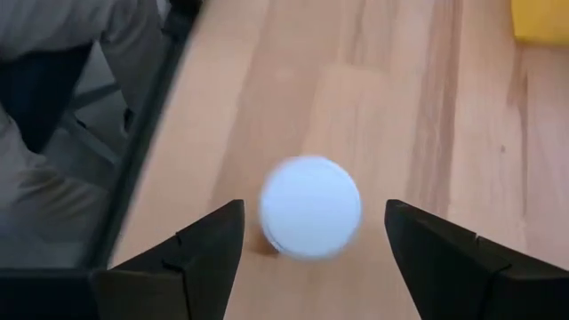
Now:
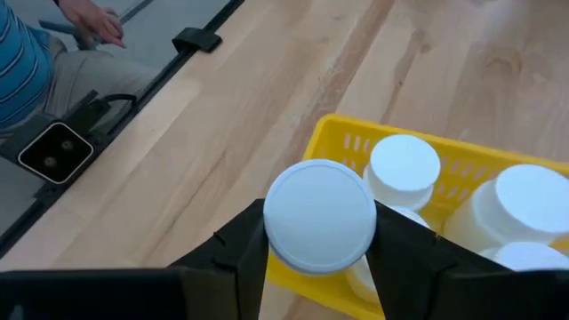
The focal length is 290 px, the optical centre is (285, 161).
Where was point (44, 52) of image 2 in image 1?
out of view
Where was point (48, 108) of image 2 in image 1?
out of view
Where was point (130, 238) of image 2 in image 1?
[317, 46]
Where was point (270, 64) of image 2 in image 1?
out of view
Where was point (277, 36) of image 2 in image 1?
out of view
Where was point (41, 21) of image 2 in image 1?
out of view
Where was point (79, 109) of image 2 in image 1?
out of view
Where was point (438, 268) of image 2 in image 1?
on the gripper
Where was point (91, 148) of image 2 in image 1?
out of view
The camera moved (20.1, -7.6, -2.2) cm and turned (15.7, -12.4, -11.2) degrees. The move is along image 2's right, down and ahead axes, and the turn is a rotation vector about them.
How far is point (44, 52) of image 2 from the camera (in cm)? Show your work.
Match in image 1: out of view, so can't triangulate
Estimated depth: about 72.5 cm
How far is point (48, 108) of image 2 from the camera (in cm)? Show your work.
Match in image 1: out of view, so can't triangulate
Estimated depth: about 71.2 cm
